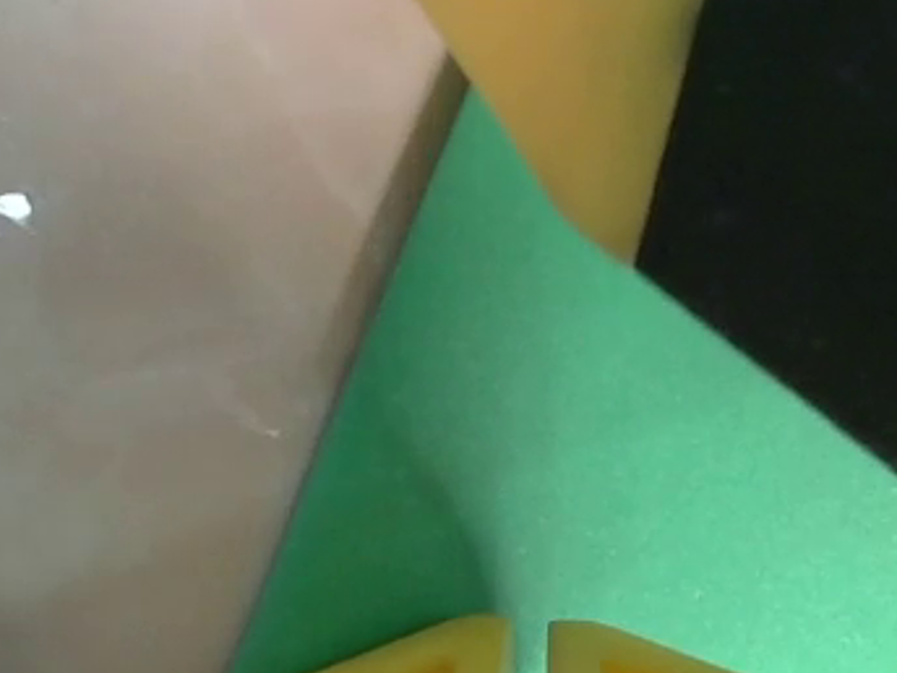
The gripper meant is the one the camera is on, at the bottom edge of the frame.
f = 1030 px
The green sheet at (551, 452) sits 20 millimeters from the gripper's fingertips.
